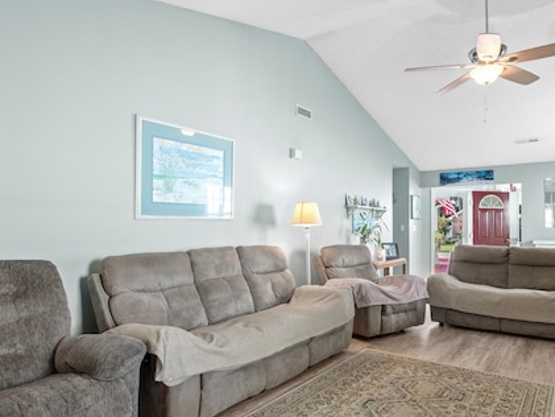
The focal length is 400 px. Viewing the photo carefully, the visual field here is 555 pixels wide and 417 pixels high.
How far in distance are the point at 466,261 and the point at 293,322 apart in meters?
2.87

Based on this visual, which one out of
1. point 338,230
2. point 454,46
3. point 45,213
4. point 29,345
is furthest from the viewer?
point 338,230

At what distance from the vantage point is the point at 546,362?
3.18m

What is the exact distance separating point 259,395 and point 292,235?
2111 mm

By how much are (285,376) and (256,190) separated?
194cm

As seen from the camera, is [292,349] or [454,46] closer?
[292,349]

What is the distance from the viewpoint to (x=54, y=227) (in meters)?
2.67

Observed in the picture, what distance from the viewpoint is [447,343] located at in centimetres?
377

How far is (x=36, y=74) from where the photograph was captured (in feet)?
8.68

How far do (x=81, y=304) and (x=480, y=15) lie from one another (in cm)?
416

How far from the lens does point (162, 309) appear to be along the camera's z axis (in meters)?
2.77

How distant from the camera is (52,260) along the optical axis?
264 centimetres

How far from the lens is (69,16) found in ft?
9.28

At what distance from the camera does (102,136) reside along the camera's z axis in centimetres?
295

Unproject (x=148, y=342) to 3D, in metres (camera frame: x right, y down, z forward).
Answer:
(-0.68, 0.72, 2.16)

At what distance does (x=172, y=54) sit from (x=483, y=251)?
394cm

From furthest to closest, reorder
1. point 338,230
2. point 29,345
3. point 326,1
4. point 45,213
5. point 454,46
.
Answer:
point 338,230
point 454,46
point 326,1
point 45,213
point 29,345

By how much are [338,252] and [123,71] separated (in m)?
2.73

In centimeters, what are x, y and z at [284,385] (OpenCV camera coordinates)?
(5, 130, 287)

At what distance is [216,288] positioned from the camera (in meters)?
3.18

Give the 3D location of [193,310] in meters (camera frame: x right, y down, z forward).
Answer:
(-0.60, 0.75, 2.93)

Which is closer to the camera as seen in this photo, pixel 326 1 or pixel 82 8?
pixel 82 8

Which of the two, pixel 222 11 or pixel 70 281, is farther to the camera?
pixel 222 11
